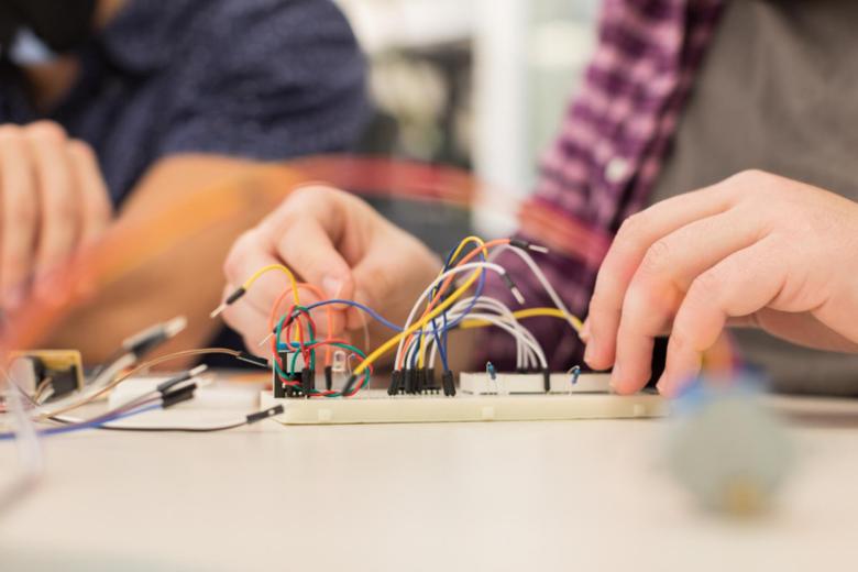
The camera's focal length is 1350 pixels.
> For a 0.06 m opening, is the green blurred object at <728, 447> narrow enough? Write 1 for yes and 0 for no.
1
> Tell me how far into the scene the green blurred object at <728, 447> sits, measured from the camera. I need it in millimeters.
approx. 341 mm
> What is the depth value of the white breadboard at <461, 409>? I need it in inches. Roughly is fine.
approx. 20 in
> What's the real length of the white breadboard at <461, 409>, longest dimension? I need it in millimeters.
approx. 153 mm
